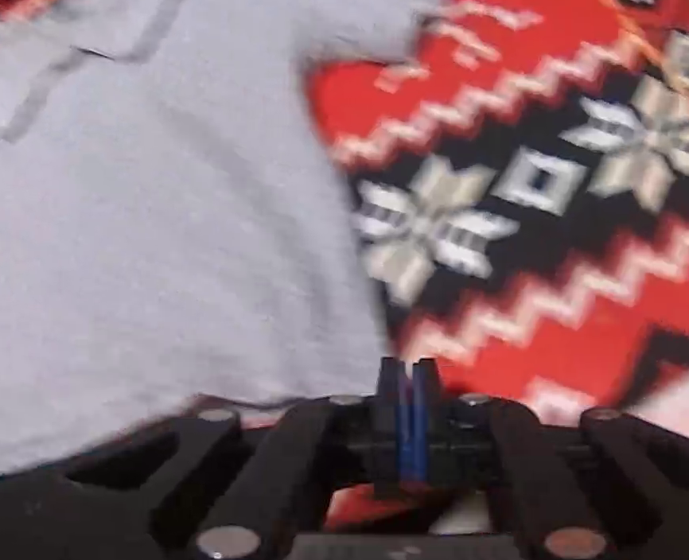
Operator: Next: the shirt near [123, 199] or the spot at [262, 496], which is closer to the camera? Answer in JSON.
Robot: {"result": "spot at [262, 496]"}
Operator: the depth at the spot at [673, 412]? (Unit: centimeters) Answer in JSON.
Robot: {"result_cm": 15.3}
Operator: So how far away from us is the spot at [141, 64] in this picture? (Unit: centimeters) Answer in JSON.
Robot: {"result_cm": 34.7}
